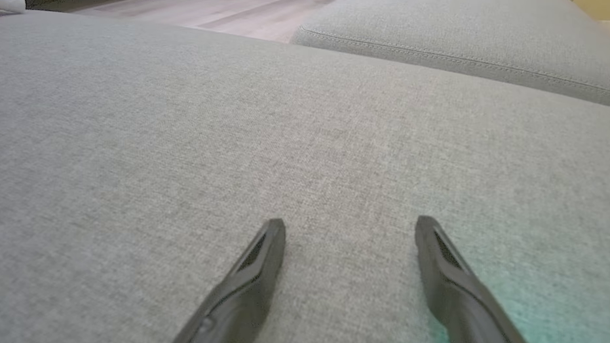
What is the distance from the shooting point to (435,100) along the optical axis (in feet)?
0.626

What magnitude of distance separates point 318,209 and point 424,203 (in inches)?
1.59

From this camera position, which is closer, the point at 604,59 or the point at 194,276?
the point at 194,276

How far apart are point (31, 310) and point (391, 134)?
0.145m

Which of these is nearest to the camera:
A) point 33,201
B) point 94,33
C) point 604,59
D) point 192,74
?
point 33,201

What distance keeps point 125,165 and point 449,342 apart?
133 millimetres

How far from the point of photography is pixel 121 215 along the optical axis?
0.115 metres

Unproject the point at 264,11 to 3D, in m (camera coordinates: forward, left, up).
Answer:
(2.079, 0.237, 0.964)

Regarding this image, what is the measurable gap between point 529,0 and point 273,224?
823 millimetres

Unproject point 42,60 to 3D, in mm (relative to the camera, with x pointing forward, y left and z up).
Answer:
(239, 175, 74)

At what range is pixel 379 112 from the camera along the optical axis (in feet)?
0.577

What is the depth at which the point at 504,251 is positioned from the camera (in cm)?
9.9

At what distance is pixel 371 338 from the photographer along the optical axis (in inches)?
3.08

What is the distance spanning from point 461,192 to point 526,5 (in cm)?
67.1

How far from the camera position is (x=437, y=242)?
0.290ft

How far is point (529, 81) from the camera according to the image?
1.307ft

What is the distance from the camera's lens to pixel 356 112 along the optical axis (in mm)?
177

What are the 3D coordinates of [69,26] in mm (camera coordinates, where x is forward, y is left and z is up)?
(309, 203, 125)

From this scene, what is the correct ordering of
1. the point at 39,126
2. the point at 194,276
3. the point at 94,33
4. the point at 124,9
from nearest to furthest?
the point at 194,276 < the point at 39,126 < the point at 94,33 < the point at 124,9

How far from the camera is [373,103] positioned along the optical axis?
0.185 metres

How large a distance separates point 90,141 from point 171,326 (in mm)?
105

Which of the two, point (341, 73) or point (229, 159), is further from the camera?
point (341, 73)

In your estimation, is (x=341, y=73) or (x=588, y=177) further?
(x=341, y=73)
